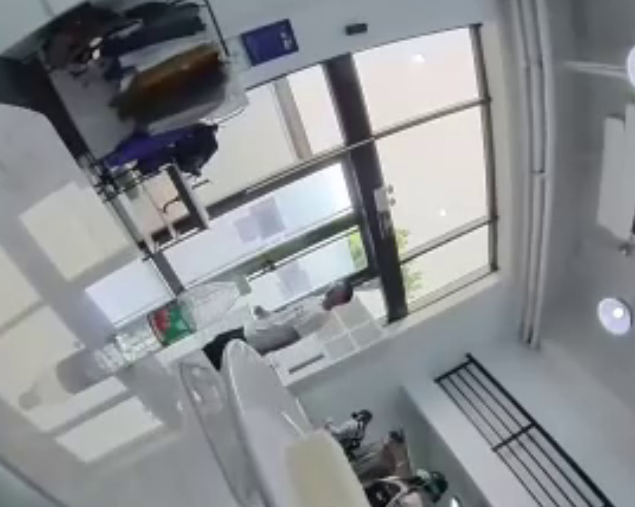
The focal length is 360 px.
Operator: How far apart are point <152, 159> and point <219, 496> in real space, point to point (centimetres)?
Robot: 300
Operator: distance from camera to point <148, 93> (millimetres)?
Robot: 2669
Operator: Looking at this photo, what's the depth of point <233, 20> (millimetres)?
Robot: 3033
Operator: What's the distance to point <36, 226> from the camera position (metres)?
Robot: 0.46
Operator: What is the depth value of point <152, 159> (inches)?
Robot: 117
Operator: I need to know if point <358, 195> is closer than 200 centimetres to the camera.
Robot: no
